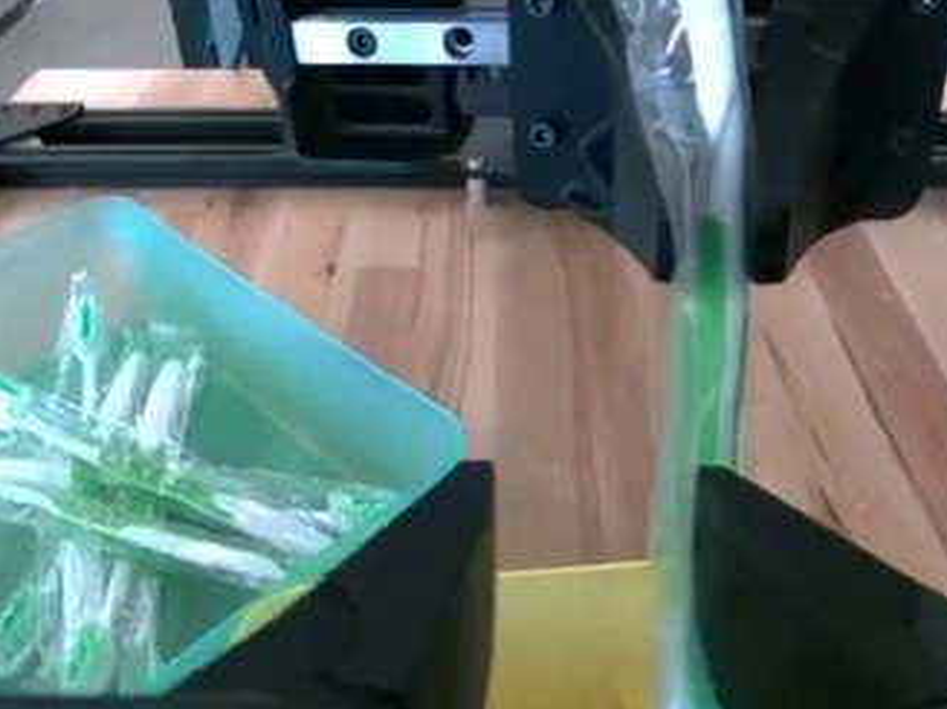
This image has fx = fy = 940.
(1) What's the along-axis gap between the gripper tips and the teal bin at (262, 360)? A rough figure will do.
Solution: 0.29m from the fingertips.
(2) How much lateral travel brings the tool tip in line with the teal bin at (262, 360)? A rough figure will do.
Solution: Probably 0.12m to the left.
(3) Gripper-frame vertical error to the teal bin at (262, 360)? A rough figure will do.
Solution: It's 0.08m down in the gripper's frame.
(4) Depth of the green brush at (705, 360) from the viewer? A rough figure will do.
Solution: Its depth is about 0.11m.
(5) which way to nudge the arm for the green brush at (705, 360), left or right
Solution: Right, judging by the image.
